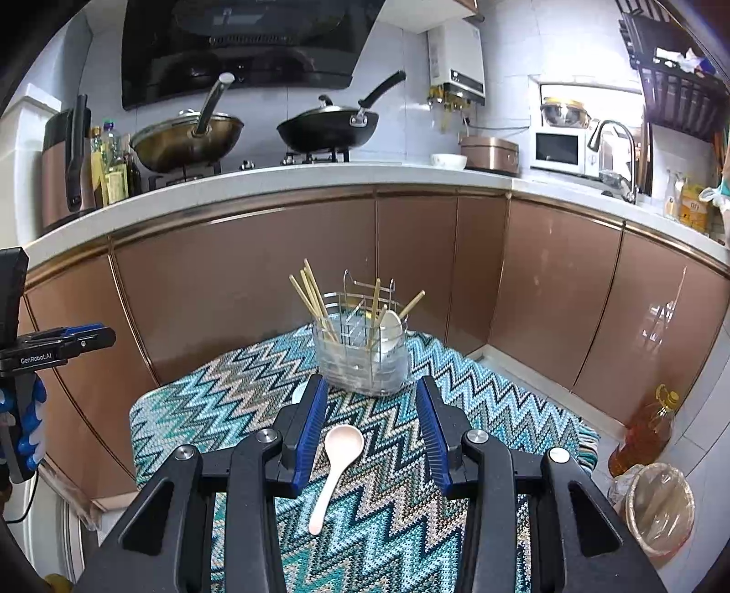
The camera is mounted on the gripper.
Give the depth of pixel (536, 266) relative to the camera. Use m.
Looks like 0.894 m.
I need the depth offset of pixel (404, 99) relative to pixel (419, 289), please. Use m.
Pixel (404, 99) sits 0.299 m further back.
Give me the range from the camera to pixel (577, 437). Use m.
Somewhere near 0.307 m.
